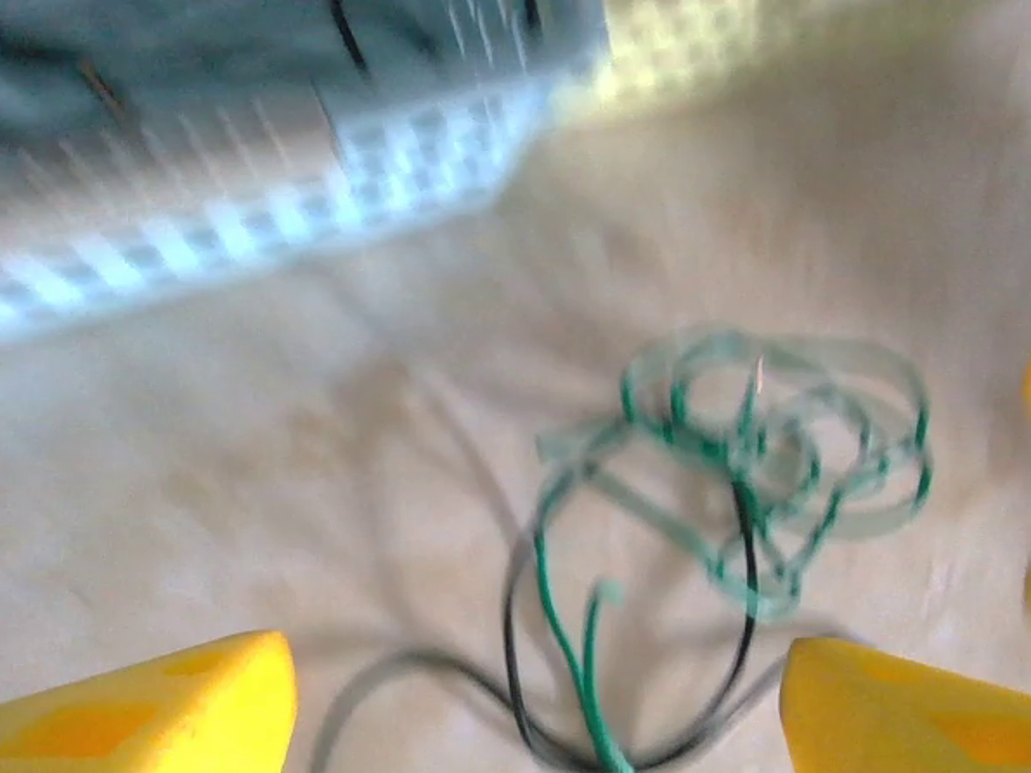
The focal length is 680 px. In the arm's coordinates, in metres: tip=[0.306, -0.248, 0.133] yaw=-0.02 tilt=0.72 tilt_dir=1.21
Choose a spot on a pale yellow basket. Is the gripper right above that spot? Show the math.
Pale yellow basket: pixel (680, 51)
Spot straight below the gripper: (430, 616)
Offset right in the image ≈ 0.067 m
Offset up in the image ≈ 0.172 m
Image right, in the arm's axes = (cos(yaw), sin(yaw)) = (cos(-0.02), sin(-0.02)) = (1.000, -0.020)
Image up, in the arm's axes = (-sin(yaw), cos(yaw)) = (0.020, 1.000)
Move = offset right × image right + offset up × image up = 0.067 × (1.000, -0.020) + 0.172 × (0.020, 1.000) = (0.070, 0.171) m
Goal = tip + move = (0.306, -0.248) + (0.070, 0.171) = (0.376, -0.077) m
Distance to move = √(0.070² + 0.171²) = 0.185 m
Lined up (within 0.02 m)? 0.185 ≥ 0.02, so no
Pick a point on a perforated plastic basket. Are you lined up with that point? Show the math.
Perforated plastic basket: pixel (106, 217)
Spot straight below the gripper: (430, 616)
Offset right in the image ≈ -0.072 m
Offset up in the image ≈ 0.075 m
Image right, in the arm's axes = (cos(yaw), sin(yaw)) = (cos(-0.02), sin(-0.02)) = (1.000, -0.020)
Image up, in the arm's axes = (-sin(yaw), cos(yaw)) = (0.020, 1.000)
Move = offset right × image right + offset up × image up = -0.072 × (1.000, -0.020) + 0.075 × (0.020, 1.000) = (-0.070, 0.076) m
Goal = tip + move = (0.306, -0.248) + (-0.070, 0.076) = (0.236, -0.172) m
Distance to move = √((-0.070)² + 0.076²) = 0.103 m
Lined up (within 0.02 m)? 0.103 ≥ 0.02, so no
